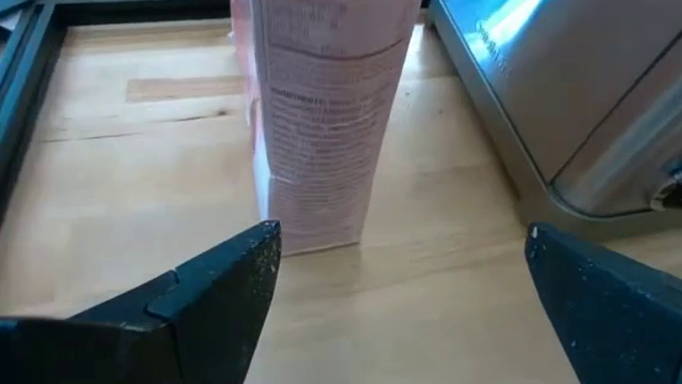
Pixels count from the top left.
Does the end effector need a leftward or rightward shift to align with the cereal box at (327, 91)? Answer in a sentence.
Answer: I'd say left.
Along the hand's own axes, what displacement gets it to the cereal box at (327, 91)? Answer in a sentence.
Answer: It's 2.4 cm to the left, 3.6 cm up and 2.4 cm forward in the gripper's frame.
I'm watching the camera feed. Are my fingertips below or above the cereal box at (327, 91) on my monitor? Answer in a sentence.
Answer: In the image, the fingertips are below the cereal box at (327, 91).
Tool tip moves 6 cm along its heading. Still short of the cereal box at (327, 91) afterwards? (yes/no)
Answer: No.
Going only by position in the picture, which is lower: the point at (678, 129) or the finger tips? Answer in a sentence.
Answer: The finger tips are lower in the picture.
